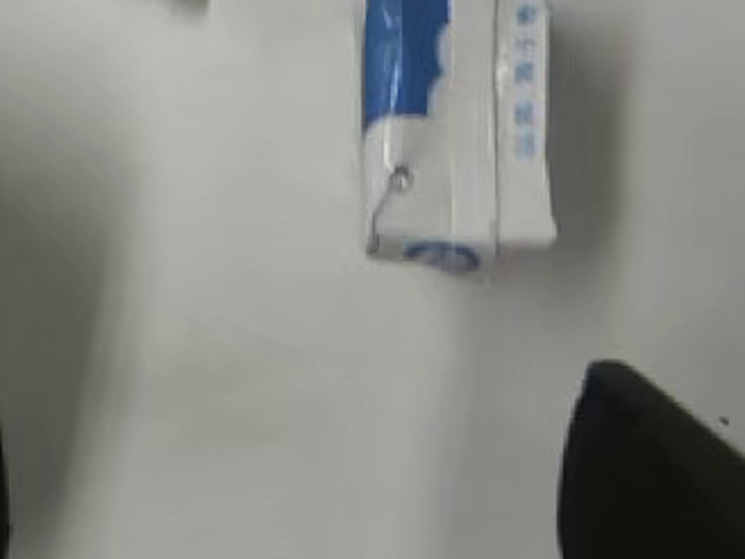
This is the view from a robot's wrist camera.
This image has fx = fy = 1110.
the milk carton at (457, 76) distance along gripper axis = 2.7 in
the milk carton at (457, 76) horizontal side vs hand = right
